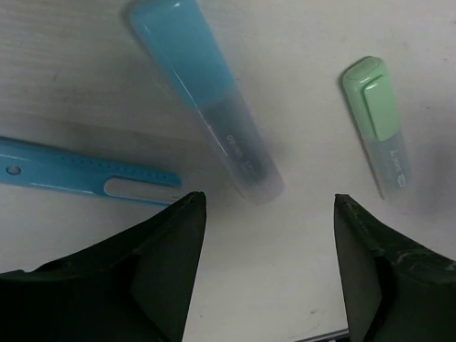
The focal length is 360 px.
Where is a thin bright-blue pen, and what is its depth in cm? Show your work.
Location: (82, 177)
Opposite edges: (83, 193), (88, 156)
Span in the image = √((88 − 83)² + (193 − 156)²) = 37 px
True span ≈ 1.6 cm
Depth = focal length × true span ÷ span in the image = 360 × 1.6 ÷ 37 = 15.6 cm
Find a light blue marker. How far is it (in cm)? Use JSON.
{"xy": [201, 88], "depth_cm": 14.4}
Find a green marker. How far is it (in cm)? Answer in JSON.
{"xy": [380, 125], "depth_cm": 19.5}
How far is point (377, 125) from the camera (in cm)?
19.4
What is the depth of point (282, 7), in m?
0.153
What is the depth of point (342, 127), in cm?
20.6
